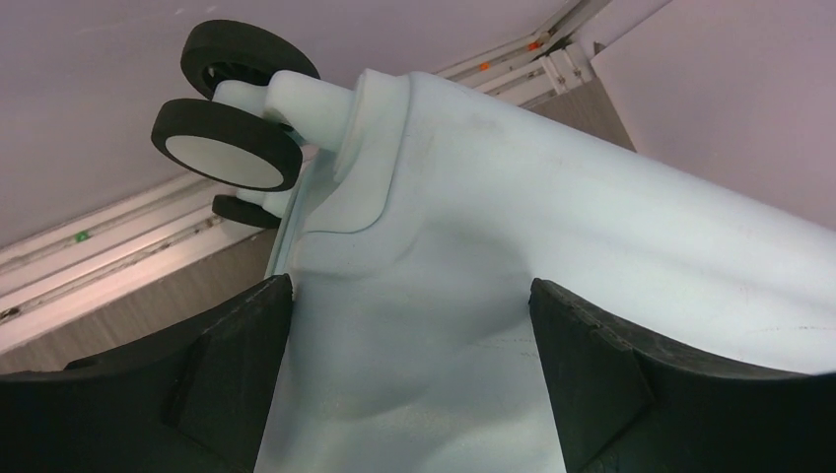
Question: Could you work out how far sideways the hand has to go to line up with the twin caster wheel at <222, 142>? In centimetres, please.
Answer: 6.4cm left

Question: Work out how far the twin caster wheel at <222, 142> is from the camera's viewpoint. In centimetres, please.
Answer: 14.5cm

